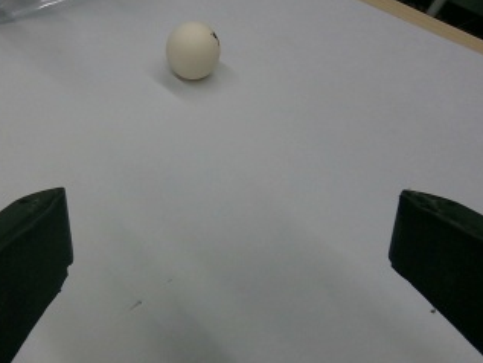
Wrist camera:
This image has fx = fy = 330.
Operator: Quick one: depth of the ball? I need it in centimetres. No need to be exact.
Robot: 23 cm from the camera.
Operator: What gripper opening do I need for the ball? I need it in centimetres. No need to be exact.
Robot: Probably around 4 cm.
